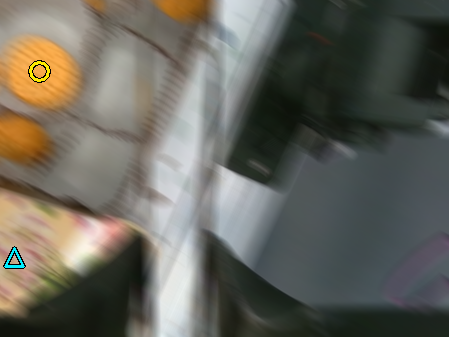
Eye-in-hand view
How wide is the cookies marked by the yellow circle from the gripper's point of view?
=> Roughly 1.9 inches
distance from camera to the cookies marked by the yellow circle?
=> Roughly 8.8 inches
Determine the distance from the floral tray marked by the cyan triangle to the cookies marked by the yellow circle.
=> Roughly 5.9 inches
